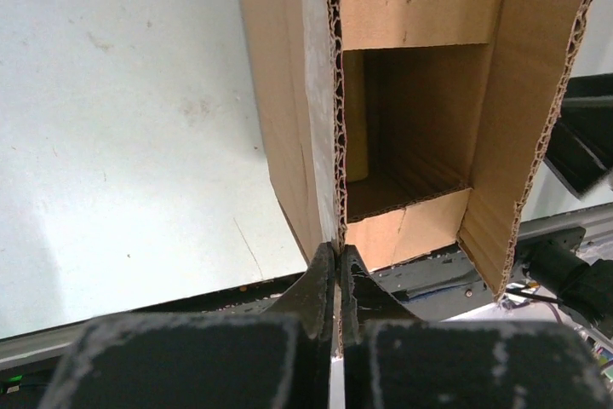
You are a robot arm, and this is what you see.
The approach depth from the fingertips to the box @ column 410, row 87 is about 14.4 cm.
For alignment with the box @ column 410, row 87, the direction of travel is right.
